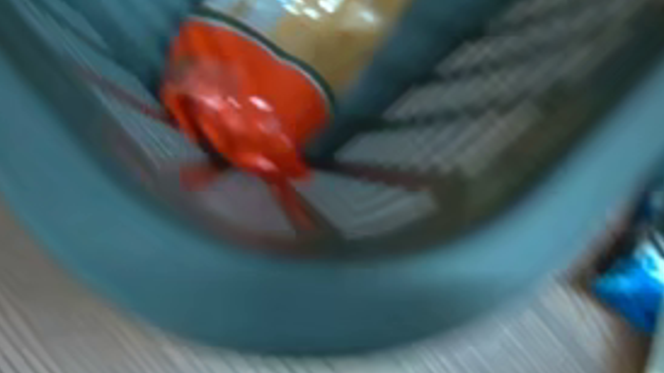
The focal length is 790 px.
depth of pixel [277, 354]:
14.9 cm
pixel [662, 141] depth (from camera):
15.5 cm
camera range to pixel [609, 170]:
15.4 cm
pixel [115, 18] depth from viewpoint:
39.0 cm
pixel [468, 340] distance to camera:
43.7 cm
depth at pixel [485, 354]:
43.8 cm
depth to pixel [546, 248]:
15.1 cm
